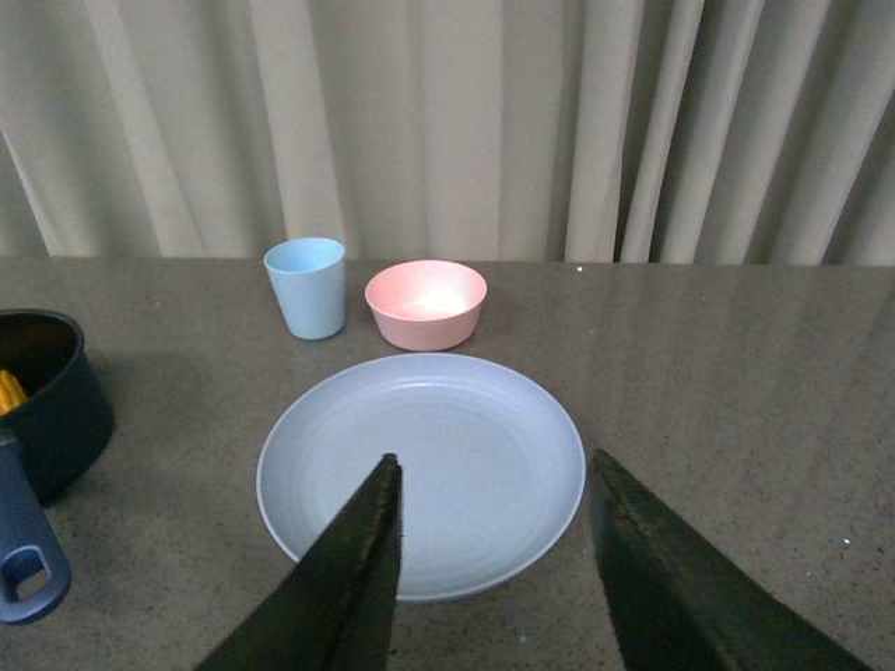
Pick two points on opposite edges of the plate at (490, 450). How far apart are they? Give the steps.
True size ≈ 21.8 cm
Edges: (280, 418), (565, 526)
Apparent size = √((565 − 280)² + (526 − 418)²) = 305 px
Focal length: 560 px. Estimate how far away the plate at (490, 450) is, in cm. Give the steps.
Depth = focal length × true size ÷ apparent size = 560 × 21.8 ÷ 305 = 40.0 cm
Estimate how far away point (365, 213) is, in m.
0.699
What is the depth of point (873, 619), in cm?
31.6
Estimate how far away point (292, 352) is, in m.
0.545
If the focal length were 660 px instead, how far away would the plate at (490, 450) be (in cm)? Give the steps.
Depth = focal length × true size ÷ apparent size = 660 × 21.8 ÷ 305 = 47.2 cm
